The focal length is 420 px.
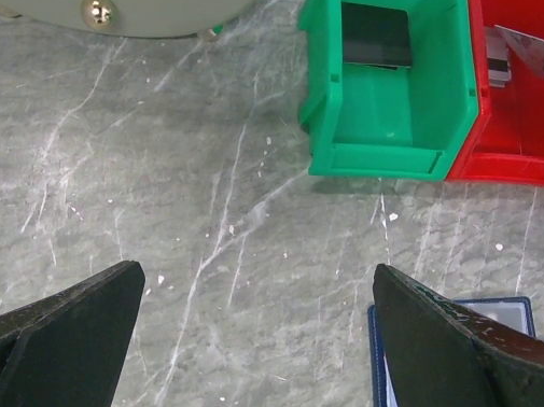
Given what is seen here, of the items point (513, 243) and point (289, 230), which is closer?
point (289, 230)

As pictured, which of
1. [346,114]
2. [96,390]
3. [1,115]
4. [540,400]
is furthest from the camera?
[346,114]

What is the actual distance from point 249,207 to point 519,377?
288 mm

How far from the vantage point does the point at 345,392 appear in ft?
1.100

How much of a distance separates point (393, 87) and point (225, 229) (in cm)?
20.8

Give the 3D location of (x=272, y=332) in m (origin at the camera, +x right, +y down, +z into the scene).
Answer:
(0.000, 0.103, 0.332)

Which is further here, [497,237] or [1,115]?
[497,237]

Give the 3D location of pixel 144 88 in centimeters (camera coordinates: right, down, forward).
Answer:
(-10.4, -9.4, 34.9)

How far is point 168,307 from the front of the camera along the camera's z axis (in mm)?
319

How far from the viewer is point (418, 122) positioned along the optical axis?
1.260 feet

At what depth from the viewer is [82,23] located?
0.316 metres

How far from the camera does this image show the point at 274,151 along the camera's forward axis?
0.363m

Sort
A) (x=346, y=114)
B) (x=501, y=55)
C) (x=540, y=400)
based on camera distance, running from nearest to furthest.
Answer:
(x=540, y=400), (x=346, y=114), (x=501, y=55)

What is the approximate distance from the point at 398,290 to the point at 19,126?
0.313m

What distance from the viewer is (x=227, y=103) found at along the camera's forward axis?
1.188 ft

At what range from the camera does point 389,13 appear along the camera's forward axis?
39.7 centimetres

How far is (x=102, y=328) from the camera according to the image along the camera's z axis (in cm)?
12.1

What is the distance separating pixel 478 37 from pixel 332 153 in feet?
0.489

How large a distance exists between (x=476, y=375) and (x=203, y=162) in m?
0.291

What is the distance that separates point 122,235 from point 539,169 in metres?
0.360

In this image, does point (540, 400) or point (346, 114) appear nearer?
point (540, 400)

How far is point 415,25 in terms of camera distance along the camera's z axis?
0.395 meters

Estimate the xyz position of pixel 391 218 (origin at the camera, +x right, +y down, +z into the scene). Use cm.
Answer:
(10.6, 1.3, 37.5)
